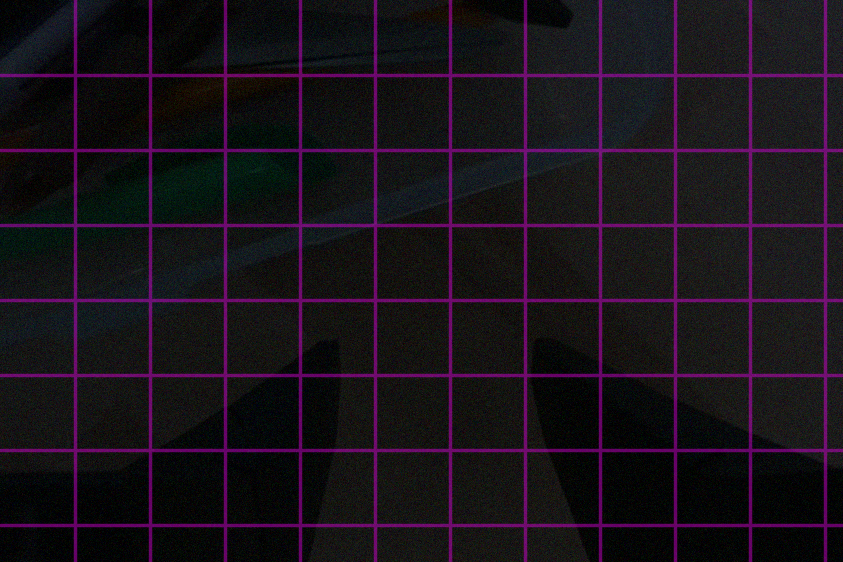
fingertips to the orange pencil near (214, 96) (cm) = 8.4
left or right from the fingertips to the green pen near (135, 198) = left
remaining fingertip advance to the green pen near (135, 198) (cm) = 2.0
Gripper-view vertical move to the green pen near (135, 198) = up
